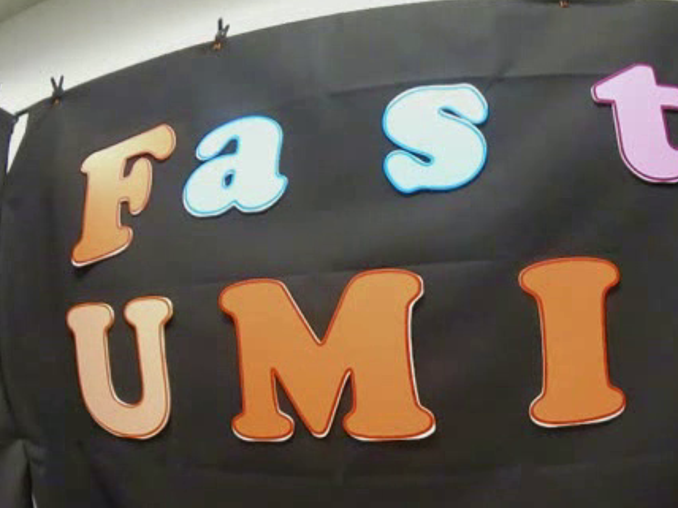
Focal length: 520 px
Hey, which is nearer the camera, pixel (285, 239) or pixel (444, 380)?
pixel (444, 380)
